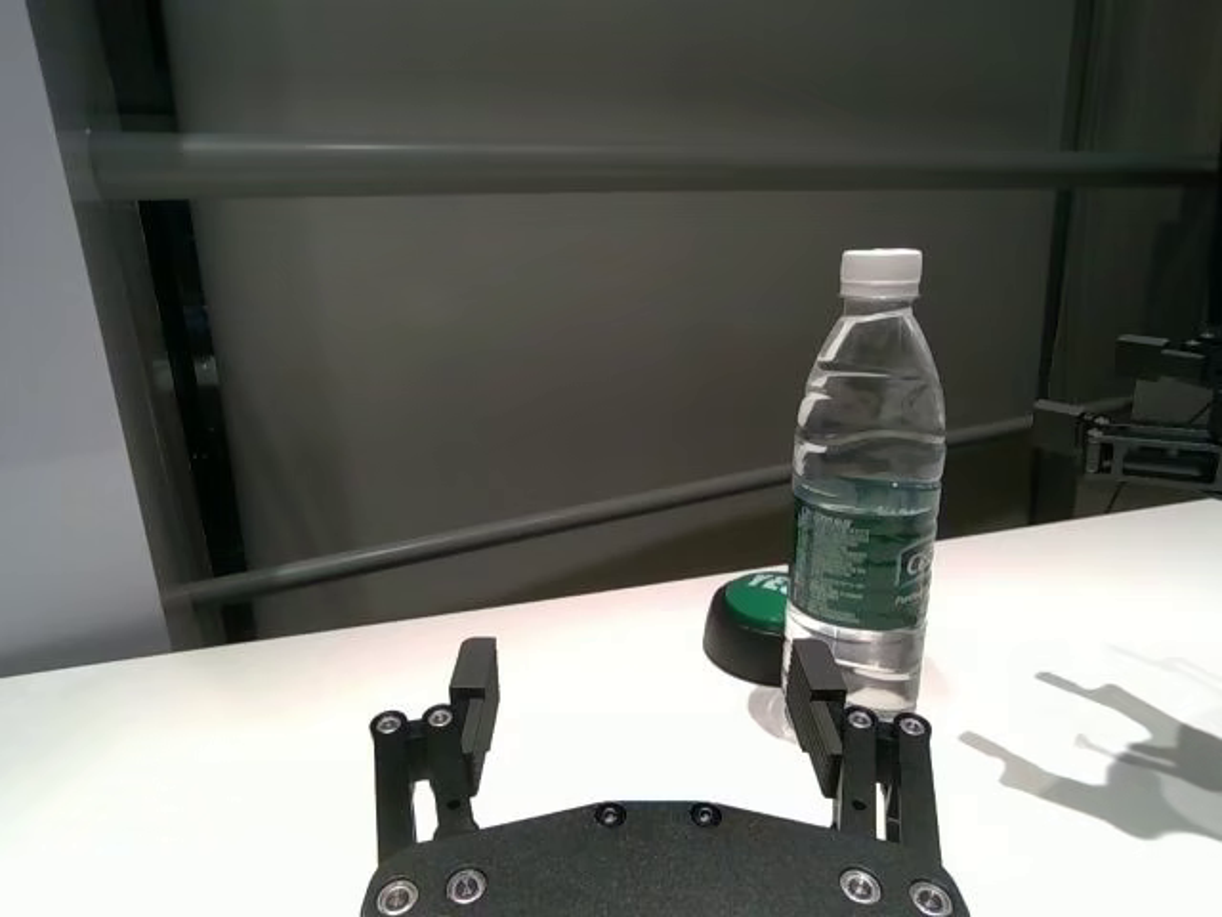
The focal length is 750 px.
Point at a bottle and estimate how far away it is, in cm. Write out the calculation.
Location: (871, 415)
Opposite edges: (792, 476), (939, 486)
Apparent size = √((939 - 792)² + (486 - 476)²) = 147 px
Physical size ≈ 5.9 cm
Depth = focal length × physical size / apparent size = 750 × 5.9 / 147 = 30.1 cm
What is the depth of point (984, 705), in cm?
38.0
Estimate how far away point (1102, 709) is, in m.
0.372
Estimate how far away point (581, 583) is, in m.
1.048
